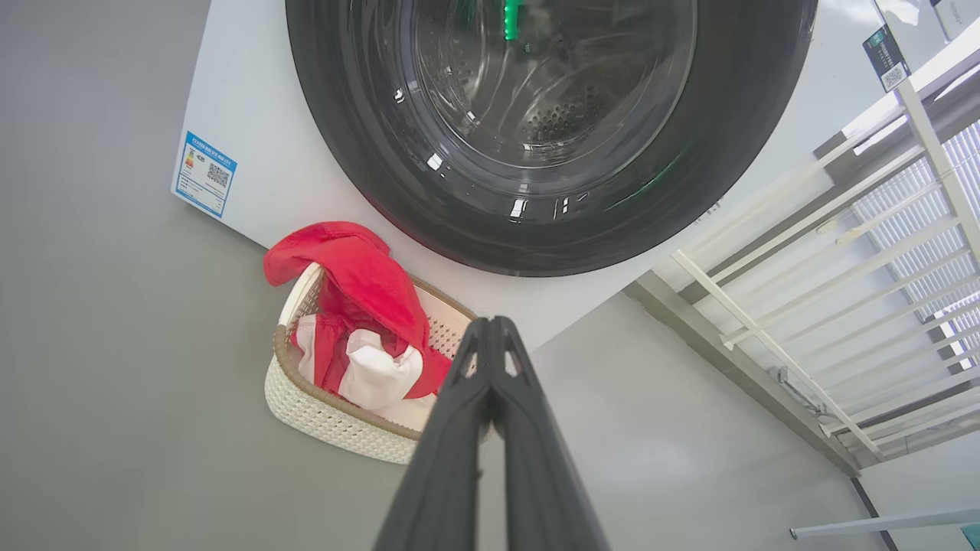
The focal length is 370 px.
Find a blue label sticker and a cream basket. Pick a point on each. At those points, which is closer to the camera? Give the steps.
Blue label sticker: at (205, 174), depth: about 49.6 cm
Cream basket: at (308, 408), depth: about 40.7 cm
Compare the depths: 40.7 < 49.6
Closer: cream basket
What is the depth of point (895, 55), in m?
0.344
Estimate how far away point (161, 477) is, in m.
0.364
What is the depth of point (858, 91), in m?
0.371
